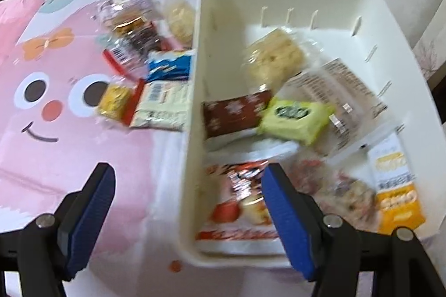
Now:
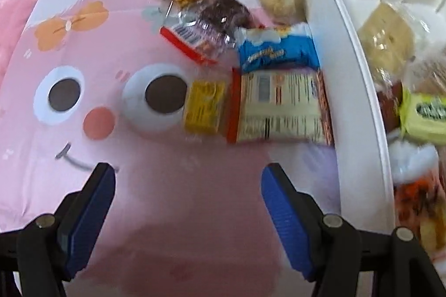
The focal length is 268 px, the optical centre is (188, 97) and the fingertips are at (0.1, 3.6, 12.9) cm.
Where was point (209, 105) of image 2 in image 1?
[114, 101]
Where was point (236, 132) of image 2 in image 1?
[131, 120]
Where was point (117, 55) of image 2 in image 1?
[72, 66]
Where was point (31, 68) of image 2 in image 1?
[17, 72]
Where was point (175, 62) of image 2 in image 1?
[106, 73]
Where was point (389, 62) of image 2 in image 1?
[266, 76]
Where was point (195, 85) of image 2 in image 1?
[111, 88]
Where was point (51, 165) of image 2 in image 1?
[18, 136]
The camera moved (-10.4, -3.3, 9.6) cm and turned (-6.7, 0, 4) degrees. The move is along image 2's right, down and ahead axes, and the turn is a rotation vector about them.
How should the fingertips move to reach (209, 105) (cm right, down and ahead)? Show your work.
Match in image 1: (114, 101)
Lens distortion: small
Corrected for the turn = (114, 101) rotated by (6.7, 0, -4) degrees = (113, 75)
Shift in x = 113 - 209 = -96 px
Pixels from centre = 113 - 188 = -75 px
Depth = (focal length * move right - pixels from centre * move ahead) / shift = (268 * (-10.4) - (-75) * 9.6) / (-96) = (-2787.2 - (-720)) / (-96) = -2067.2 / (-96) = 21.5 cm
Right of the camera = (x - centre x) * depth / focal length = (209 - 188) * 21.5 / 268 = 1.7 cm
Down from the camera = (y - centre y) * depth / focal length = (105 - 97) * 21.5 / 268 = 0.6 cm
From the fingertips = (right, down, depth) - fingertips = (1.7, 0.6, 21.5) - (0.1, 3.6, 12.9) = (1.6, -3.0, 8.6) cm
Is that point where the fingertips would close? no
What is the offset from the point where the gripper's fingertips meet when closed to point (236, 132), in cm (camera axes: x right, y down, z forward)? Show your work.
Match in image 1: (131, 120)
Lens distortion: small
Corrected for the turn = (131, 120) rotated by (6.7, 0, -4) degrees = (132, 93)
Shift in x = 132 - 236 = -104 px
Pixels from centre = 132 - 188 = -56 px
Depth = (focal length * move right - pixels from centre * move ahead) / shift = (268 * (-10.4) - (-56) * 9.6) / (-104) = (-2787.2 - (-537.6)) / (-104) = -2249.6 / (-104) = 21.6 cm
Right of the camera = (x - centre x) * depth / focal length = (236 - 188) * 21.6 / 268 = 3.9 cm
Down from the camera = (y - centre y) * depth / focal length = (132 - 97) * 21.6 / 268 = 2.8 cm
From the fingertips = (right, down, depth) - fingertips = (3.9, 2.8, 21.6) - (0.1, 3.6, 12.9) = (3.8, -0.8, 8.7) cm
Is that point where the fingertips would close? no
